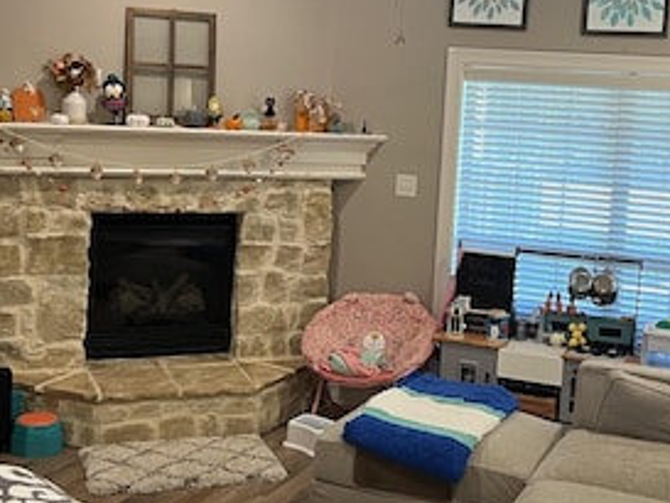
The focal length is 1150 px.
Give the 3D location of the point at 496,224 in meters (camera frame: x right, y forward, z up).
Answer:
(0.85, 6.03, 0.14)

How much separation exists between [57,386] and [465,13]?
273 cm

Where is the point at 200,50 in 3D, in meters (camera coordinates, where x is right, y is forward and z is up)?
(-0.69, 5.89, 1.03)

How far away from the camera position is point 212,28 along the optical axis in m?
5.89

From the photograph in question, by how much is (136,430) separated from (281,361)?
2.87 feet

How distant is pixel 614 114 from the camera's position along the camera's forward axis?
5.68m

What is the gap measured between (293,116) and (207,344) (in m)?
1.29

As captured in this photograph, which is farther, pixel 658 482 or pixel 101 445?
pixel 101 445

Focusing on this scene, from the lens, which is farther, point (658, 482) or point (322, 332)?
point (322, 332)

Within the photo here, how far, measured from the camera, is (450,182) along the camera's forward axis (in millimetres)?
6019

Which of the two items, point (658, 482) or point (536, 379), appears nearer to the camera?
point (658, 482)

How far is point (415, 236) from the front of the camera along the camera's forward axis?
613 cm

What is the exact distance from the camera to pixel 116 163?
224 inches

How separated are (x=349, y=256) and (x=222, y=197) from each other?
0.80 metres

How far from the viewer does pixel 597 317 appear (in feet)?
18.2

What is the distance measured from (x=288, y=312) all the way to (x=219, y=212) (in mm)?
660

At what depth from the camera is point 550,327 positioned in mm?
5662

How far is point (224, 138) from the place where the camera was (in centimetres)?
584

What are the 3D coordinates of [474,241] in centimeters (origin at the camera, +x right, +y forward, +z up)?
(74, 609, 5)

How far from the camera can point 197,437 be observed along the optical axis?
569 cm

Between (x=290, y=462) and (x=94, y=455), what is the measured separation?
2.94ft
